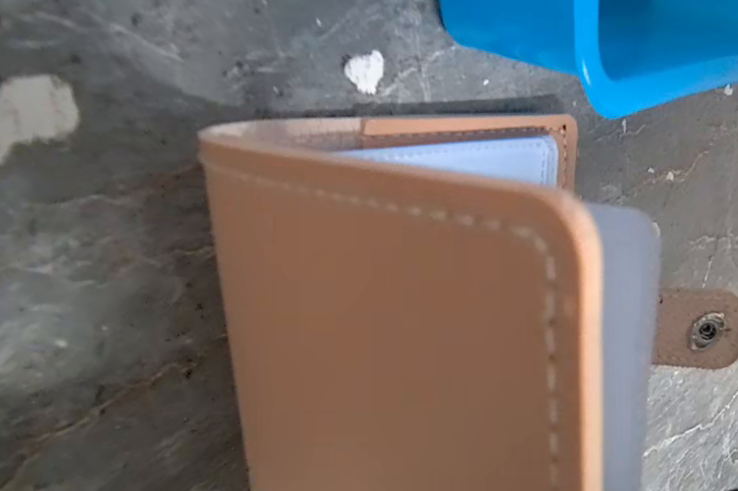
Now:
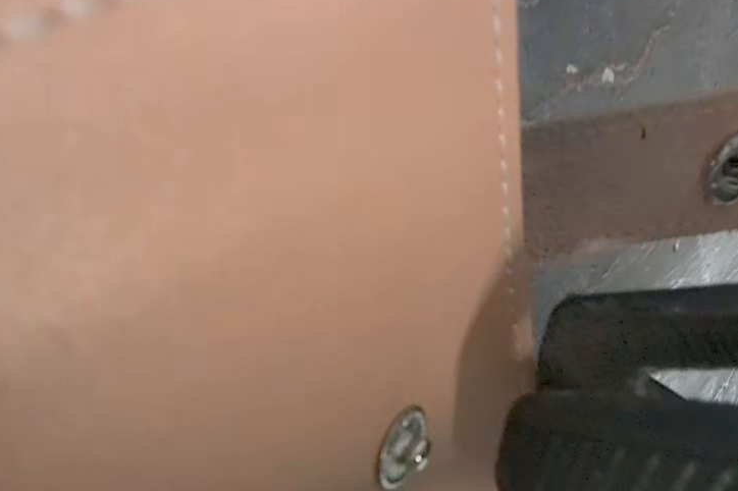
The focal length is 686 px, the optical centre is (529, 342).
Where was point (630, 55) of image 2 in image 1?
[684, 166]
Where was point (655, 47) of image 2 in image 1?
[699, 163]
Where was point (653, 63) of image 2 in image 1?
[697, 172]
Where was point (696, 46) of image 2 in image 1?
[724, 164]
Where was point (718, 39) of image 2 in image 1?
out of view
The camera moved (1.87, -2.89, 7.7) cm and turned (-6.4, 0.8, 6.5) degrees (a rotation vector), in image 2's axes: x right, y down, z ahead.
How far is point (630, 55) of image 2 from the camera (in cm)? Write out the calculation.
In image 1: (684, 166)
Lens distortion: small, but non-square pixels can throw off triangulation
Estimated depth ≈ 12.8 cm
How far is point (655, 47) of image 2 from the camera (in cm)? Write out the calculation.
In image 1: (699, 163)
Lens distortion: small, but non-square pixels can throw off triangulation
Estimated depth ≈ 13.5 cm
